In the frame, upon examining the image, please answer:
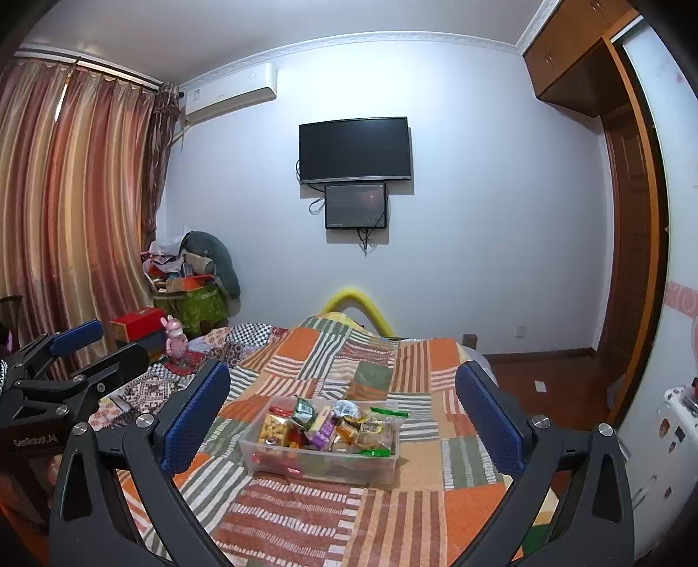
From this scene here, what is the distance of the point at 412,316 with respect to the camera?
5.917ft

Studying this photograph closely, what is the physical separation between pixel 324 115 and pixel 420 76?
2.525 ft

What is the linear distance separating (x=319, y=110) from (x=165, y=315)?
165.0cm

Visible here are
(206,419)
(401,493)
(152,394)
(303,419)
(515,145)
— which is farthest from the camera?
(515,145)

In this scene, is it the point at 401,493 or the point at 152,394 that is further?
the point at 152,394

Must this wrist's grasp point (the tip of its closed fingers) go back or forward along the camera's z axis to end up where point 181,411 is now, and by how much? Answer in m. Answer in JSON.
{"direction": "back", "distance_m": 0.054}

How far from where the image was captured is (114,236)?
1.408 meters

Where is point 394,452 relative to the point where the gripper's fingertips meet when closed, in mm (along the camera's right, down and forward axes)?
(76, 200, 205)

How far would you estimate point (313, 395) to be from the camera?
2.318 feet

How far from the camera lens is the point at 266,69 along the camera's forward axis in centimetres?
145.3

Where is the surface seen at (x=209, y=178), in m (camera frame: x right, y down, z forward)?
(-1.073, -0.909, 1.876)

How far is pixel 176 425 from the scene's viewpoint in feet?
0.226

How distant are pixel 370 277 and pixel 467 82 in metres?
1.644

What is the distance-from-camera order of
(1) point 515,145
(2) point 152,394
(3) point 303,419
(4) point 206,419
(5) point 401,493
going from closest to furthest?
(4) point 206,419, (5) point 401,493, (3) point 303,419, (2) point 152,394, (1) point 515,145

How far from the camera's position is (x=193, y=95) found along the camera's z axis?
1597 mm

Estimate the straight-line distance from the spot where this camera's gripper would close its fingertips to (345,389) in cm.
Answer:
63.1

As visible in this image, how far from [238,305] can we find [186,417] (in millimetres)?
2109

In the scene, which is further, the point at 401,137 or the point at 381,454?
the point at 401,137

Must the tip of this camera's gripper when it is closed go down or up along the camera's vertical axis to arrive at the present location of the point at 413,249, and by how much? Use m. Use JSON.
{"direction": "up", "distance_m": 0.298}

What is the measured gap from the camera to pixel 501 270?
1.610m

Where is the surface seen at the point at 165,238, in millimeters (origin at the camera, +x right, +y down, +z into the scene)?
(-1444, -423, 1849)

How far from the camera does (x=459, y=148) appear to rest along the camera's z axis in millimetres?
1492

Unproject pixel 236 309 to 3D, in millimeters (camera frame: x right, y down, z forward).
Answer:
(-835, 154, 2050)

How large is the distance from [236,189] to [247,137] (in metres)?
0.426

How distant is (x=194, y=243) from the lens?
1819 mm

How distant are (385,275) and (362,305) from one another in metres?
0.256

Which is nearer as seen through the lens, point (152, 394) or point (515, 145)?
point (152, 394)
